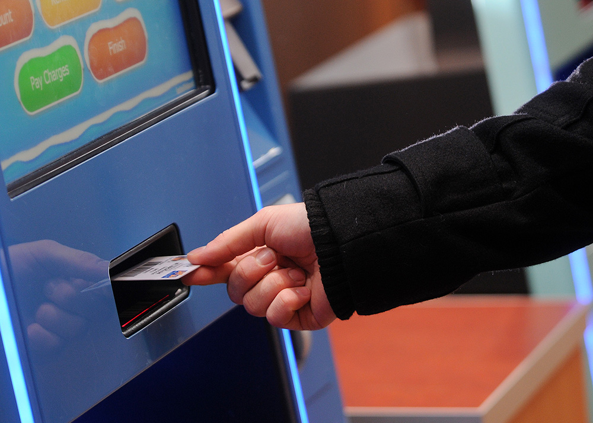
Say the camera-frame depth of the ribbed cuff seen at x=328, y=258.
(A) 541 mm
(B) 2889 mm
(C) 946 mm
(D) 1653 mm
(C) 946 mm
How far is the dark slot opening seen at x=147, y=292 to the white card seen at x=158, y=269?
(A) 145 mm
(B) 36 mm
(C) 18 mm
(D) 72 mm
(B) 36 mm
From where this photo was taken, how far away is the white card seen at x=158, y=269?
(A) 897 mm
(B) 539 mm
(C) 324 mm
(A) 897 mm
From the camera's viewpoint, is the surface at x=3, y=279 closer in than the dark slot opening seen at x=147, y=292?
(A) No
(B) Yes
(B) Yes
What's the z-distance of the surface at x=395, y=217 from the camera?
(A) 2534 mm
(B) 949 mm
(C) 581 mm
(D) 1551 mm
(B) 949 mm
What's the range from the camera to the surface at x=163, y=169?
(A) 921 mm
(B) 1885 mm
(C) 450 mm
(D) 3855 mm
(A) 921 mm
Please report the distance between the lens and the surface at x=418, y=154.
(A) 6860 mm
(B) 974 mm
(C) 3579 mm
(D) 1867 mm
(B) 974 mm
